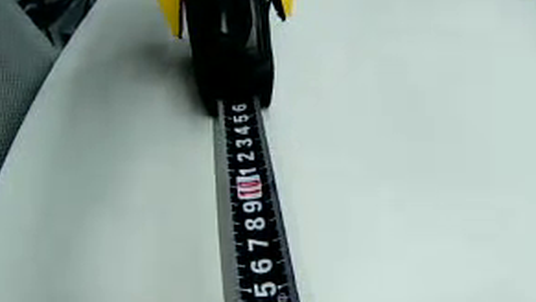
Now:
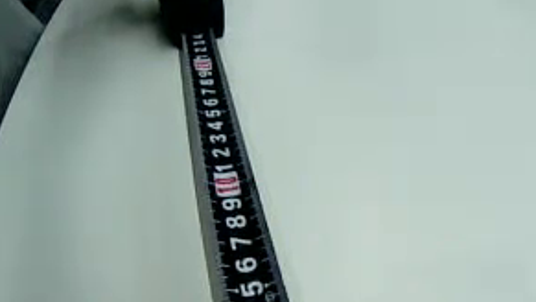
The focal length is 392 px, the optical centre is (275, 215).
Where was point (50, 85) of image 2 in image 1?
[56, 137]
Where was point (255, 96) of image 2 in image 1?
[309, 206]
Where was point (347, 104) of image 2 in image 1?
[422, 231]
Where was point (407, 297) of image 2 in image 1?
out of view
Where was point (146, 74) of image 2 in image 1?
[172, 146]
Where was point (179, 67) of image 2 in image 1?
[214, 143]
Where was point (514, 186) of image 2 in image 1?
out of view
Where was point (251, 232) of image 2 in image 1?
moved
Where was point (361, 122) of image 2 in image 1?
[439, 261]
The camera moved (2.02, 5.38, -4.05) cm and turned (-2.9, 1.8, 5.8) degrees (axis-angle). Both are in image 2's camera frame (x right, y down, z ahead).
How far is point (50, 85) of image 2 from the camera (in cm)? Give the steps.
In image 1: (56, 137)
Lens distortion: too large to triangulate
Estimated depth ≈ 25.3 cm
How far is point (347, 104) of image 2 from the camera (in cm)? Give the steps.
In image 1: (422, 231)
Lens distortion: too large to triangulate
Estimated depth ≈ 20.8 cm
